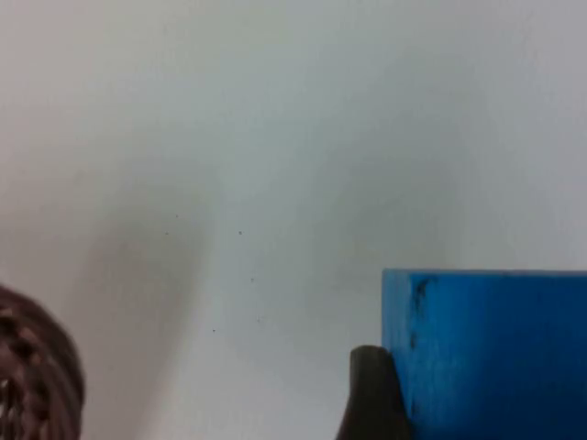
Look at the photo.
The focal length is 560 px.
[INFO] depth at the point at (x=303, y=280): 31 cm.
[INFO] the point at (x=265, y=189) ↔ the block near (x=486, y=354) distance: 25 cm.
[INFO] nearer to lens (the point at (x=29, y=253) / the block near (x=486, y=354)): The block near (x=486, y=354).
[INFO] the point at (x=398, y=49) ↔ the point at (x=303, y=280) distance: 15 cm.
[INFO] depth to the point at (x=141, y=396): 30 cm.
